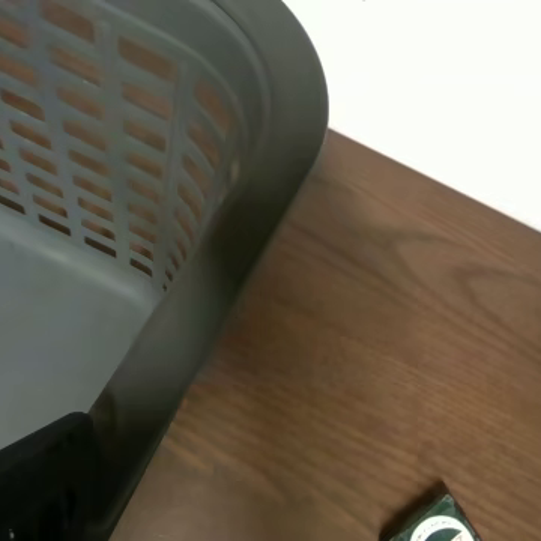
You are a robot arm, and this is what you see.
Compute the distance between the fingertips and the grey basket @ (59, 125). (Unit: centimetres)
24.4
